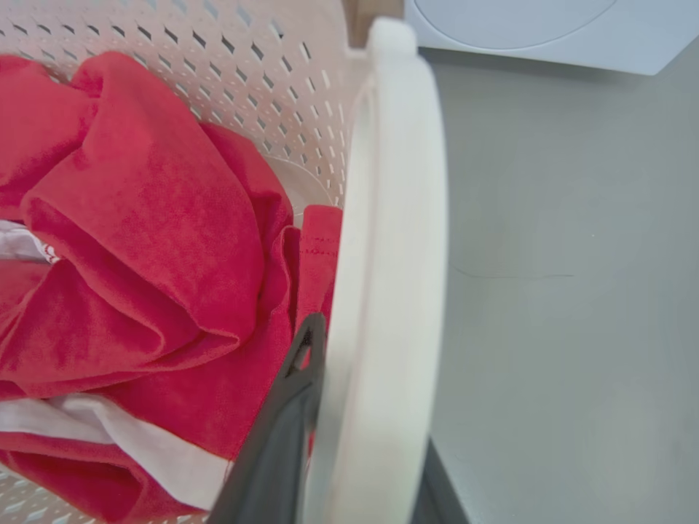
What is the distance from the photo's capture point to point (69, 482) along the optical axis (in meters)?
0.130

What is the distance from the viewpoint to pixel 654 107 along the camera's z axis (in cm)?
23.1

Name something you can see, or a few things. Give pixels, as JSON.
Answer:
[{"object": "washing machine", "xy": [558, 33]}]

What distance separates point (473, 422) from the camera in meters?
0.205

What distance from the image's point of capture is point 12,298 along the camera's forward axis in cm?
13.3

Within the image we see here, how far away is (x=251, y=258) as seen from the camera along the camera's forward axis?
5.77 inches

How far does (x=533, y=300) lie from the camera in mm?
216

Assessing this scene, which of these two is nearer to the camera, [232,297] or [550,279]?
[232,297]

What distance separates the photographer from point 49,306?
124 mm

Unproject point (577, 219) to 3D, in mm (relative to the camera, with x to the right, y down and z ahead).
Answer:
(136, -25, 223)

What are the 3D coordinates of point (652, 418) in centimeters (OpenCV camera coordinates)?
(16.9, 8.7, 19.6)

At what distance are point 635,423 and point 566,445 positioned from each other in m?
0.039

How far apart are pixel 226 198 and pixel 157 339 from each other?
0.060 meters

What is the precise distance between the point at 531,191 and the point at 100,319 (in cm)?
23.6

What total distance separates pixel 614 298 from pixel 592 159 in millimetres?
86

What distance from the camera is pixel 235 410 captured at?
0.463 feet

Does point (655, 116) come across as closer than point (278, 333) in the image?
No
